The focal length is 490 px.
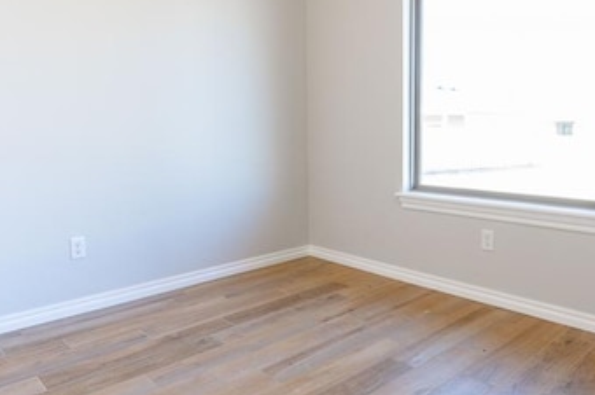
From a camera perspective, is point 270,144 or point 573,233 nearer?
point 573,233

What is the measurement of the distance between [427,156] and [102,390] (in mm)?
2309

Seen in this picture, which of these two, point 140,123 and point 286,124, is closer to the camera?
point 140,123

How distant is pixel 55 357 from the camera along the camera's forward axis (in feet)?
7.42

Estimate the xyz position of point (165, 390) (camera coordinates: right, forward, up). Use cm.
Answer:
(-51, 196, -74)

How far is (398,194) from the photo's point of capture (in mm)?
3210

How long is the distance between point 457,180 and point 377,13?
1237mm

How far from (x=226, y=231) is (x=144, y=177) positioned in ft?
2.31

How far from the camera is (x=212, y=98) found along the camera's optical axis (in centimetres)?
321

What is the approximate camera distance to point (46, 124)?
2.57m

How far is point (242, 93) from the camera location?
3.36 metres

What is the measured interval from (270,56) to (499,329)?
2.32m

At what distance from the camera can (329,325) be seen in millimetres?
2518

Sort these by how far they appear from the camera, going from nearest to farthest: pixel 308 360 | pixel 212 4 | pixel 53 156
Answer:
pixel 308 360
pixel 53 156
pixel 212 4

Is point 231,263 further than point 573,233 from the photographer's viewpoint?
Yes

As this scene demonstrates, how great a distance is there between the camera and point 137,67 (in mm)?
2849

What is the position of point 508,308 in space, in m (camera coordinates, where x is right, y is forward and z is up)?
(1.16, 2.66, -0.60)

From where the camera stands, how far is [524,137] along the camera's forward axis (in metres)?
2.73

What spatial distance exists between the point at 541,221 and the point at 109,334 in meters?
2.27

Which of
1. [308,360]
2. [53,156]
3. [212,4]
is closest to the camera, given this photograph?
[308,360]

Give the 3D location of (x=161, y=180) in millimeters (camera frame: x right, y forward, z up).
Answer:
(-829, 3027, 110)

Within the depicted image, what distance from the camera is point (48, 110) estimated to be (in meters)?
2.57

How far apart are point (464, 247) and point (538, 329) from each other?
62 centimetres
